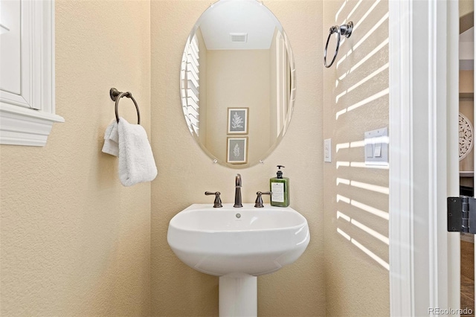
### please estimate depth for the sink basin located at <237, 238>
Answer in cm. Just the number.
115.0

### Could you tell me how far apart the white hand towel located at <134, 155> and the sink basin located at <237, 238> really are, in cm? Just the number.
46.2

### Camera-to-towel ring located at <339, 32> range, in cm? Just the number.
131.4

### How much distance lies between the light switch plate located at <376, 146> and the soap dispenser located at <280, 189>, point to point, in cm? Just the number.
56.5

